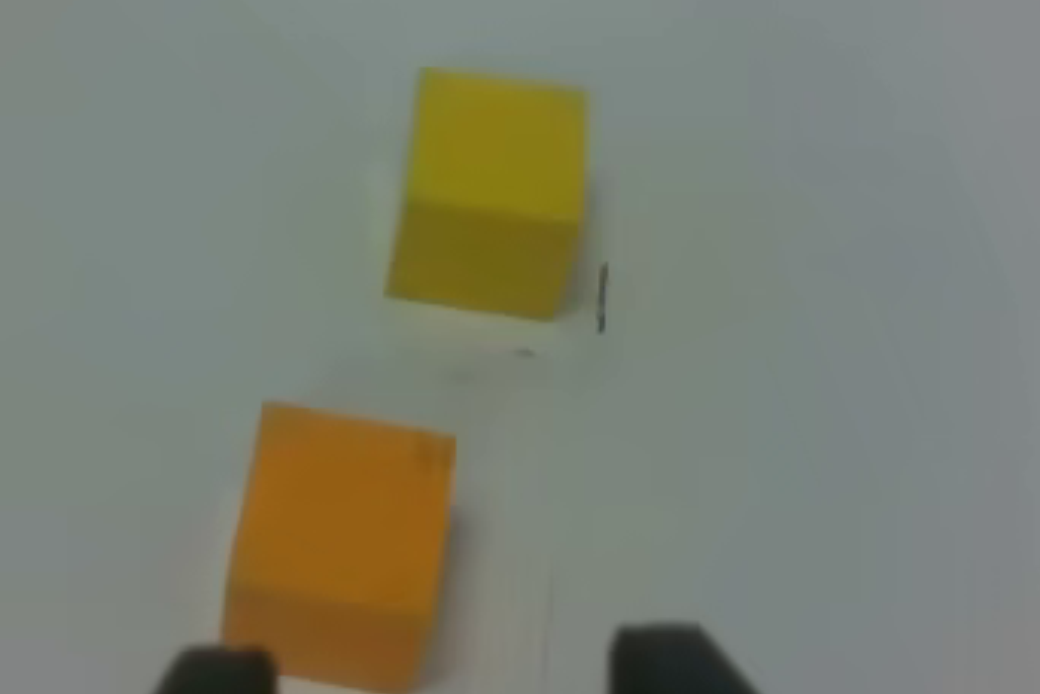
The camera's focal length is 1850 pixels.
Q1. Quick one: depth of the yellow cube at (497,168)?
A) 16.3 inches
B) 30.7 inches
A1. A) 16.3 inches

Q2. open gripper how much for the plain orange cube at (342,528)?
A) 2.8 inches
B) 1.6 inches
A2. B) 1.6 inches

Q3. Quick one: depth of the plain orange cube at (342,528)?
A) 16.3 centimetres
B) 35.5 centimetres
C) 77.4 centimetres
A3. B) 35.5 centimetres

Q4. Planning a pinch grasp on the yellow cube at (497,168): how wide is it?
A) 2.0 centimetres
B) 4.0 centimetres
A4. B) 4.0 centimetres

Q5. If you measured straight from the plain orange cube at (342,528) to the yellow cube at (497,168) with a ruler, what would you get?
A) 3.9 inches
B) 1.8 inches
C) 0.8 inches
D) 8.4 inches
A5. A) 3.9 inches

